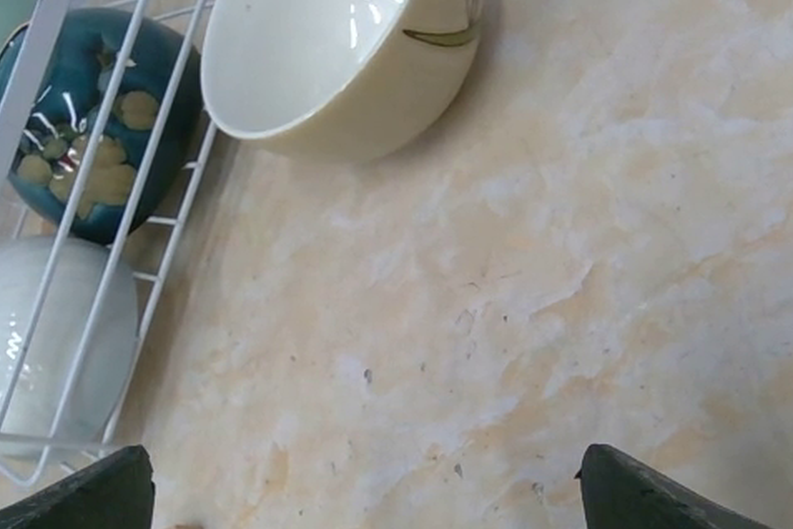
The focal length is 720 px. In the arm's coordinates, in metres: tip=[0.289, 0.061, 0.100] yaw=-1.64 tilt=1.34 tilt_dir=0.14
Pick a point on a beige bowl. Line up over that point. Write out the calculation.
Beige bowl: pixel (343, 32)
Where the gripper would land: (563, 519)
Gap right in the image: about -0.066 m
Gap up in the image: about 0.209 m
Image right, in the arm's axes = (cos(yaw), sin(yaw)) = (cos(-1.64), sin(-1.64)) = (-0.069, -0.998)
Image up, in the arm's axes = (-sin(yaw), cos(yaw)) = (0.998, -0.069)
Move = gap right * image right + gap up * image up = -0.066 * (-0.069, -0.998) + 0.209 * (0.998, -0.069) = (0.213, 0.051) m
New position = tip + move = (0.289, 0.061) + (0.213, 0.051) = (0.502, 0.112) m
Distance to move = sqrt(0.213^2 + 0.051^2) = 0.219 m
Lined up already (within 0.02 m)? 0.219 >= 0.02, so no
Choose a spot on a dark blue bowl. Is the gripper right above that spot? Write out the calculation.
Dark blue bowl: pixel (93, 27)
Where the gripper would land: (563, 519)
Gap right in the image: about -0.165 m
Gap up in the image: about 0.229 m
Image right, in the arm's axes = (cos(yaw), sin(yaw)) = (cos(-1.64), sin(-1.64)) = (-0.069, -0.998)
Image up, in the arm's axes = (-sin(yaw), cos(yaw)) = (0.998, -0.069)
Move = gap right * image right + gap up * image up = -0.165 * (-0.069, -0.998) + 0.229 * (0.998, -0.069) = (0.240, 0.149) m
New position = tip + move = (0.289, 0.061) + (0.240, 0.149) = (0.529, 0.210) m
Distance to move = sqrt(0.240^2 + 0.149^2) = 0.282 m
Lined up (within 0.02 m)? 0.282 >= 0.02, so no
